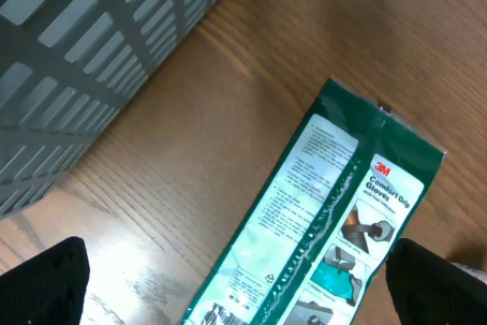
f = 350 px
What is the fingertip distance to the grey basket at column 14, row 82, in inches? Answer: About 4.0in.
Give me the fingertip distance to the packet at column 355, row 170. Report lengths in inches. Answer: About 10.3in.
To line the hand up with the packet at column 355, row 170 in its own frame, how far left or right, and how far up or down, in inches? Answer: 4.5in to the right / 4.1in down.
